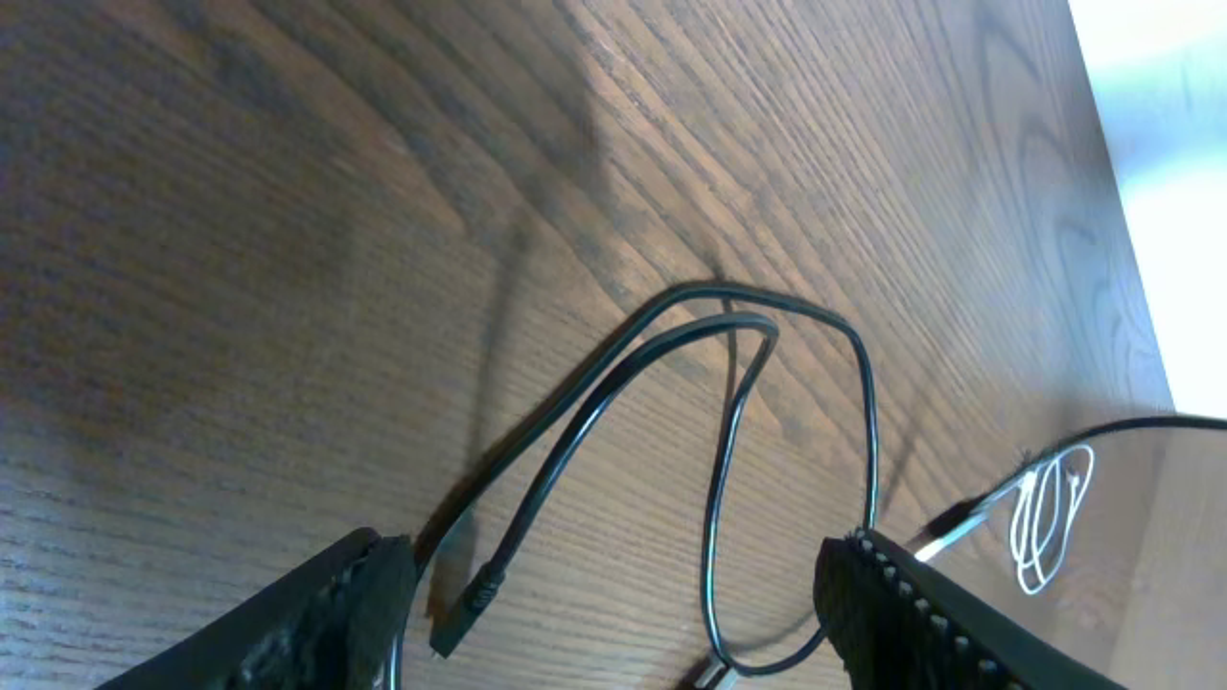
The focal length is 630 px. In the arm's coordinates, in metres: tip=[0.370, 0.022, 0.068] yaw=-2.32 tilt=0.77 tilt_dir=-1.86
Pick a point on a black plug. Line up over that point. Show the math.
Black plug: pixel (480, 593)
Going straight down, the gripper lands at: (404, 447)
Error right in the image ≈ 0.019 m
Error up in the image ≈ -0.045 m
Image right, in the arm's axes = (cos(yaw), sin(yaw)) = (cos(-2.32), sin(-2.32)) = (-0.681, -0.732)
Image up, in the arm's axes = (-sin(yaw), cos(yaw)) = (0.732, -0.681)
Move = error right × image right + error up × image up = 0.019 × (-0.681, -0.732) + (-0.045) × (0.732, -0.681) = (-0.046, 0.017) m
New position = tip + move = (0.370, 0.022) + (-0.046, 0.017) = (0.324, 0.039) m
Length of the move = √((-0.046)² + 0.017²) = 0.049 m
Lined up to begin with (within 0.02 m)? 0.049 ≥ 0.02, so no
